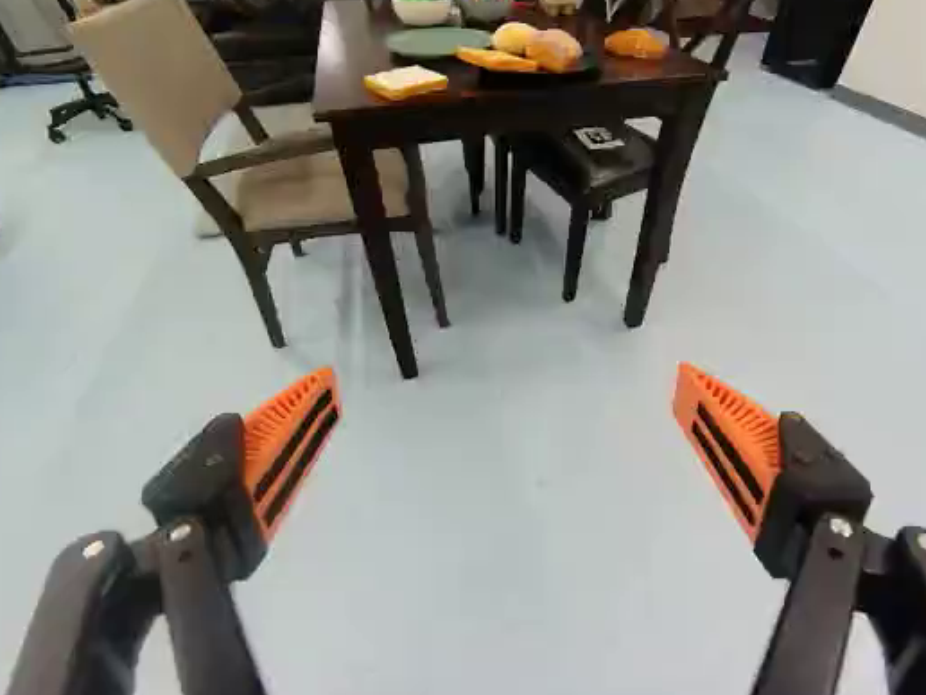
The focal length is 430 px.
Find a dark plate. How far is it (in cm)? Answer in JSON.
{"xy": [589, 69], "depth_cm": 82.9}
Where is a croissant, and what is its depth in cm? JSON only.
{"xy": [637, 42], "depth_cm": 90.8}
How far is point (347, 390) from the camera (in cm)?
113.5
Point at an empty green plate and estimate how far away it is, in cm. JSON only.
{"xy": [440, 42], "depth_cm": 97.6}
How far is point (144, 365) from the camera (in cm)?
118.5
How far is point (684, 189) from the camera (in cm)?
194.0
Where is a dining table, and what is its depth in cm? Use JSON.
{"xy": [343, 56], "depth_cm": 92.6}
